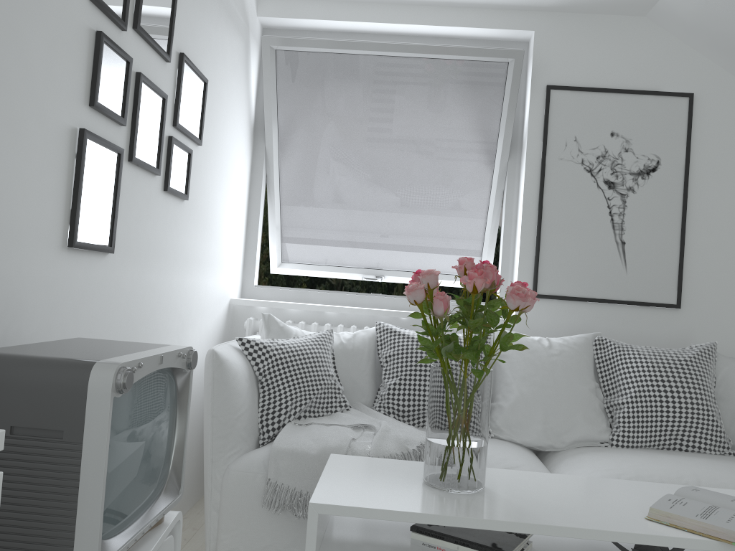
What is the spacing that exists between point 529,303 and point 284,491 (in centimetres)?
107

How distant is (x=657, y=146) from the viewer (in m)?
3.16

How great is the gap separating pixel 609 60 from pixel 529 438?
194 centimetres

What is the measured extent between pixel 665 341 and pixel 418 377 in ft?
4.42

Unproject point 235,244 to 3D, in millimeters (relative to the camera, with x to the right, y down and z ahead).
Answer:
(-666, -157, 3201)

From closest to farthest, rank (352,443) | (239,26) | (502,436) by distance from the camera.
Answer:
(352,443), (502,436), (239,26)

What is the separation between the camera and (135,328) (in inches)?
81.4

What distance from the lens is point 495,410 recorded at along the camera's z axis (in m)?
2.63

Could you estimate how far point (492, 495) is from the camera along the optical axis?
1.60m

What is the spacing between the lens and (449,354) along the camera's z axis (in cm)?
160

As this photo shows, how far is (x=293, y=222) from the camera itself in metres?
3.65

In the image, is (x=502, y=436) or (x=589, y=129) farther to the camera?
(x=589, y=129)

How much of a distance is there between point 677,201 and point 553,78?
2.84 ft

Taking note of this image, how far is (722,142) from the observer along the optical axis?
124 inches

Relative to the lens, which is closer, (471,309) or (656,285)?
(471,309)

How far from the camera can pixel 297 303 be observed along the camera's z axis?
10.8 ft

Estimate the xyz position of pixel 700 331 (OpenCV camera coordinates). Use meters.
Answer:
(1.64, 0.28, 3.13)

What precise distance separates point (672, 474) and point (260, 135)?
2495 millimetres

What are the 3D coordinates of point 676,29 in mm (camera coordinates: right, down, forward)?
(1520, -1209, 3131)

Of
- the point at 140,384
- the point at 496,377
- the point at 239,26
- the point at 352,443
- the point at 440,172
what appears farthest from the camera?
the point at 440,172

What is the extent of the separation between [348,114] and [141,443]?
8.02 ft

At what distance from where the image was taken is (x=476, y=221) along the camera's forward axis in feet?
11.7
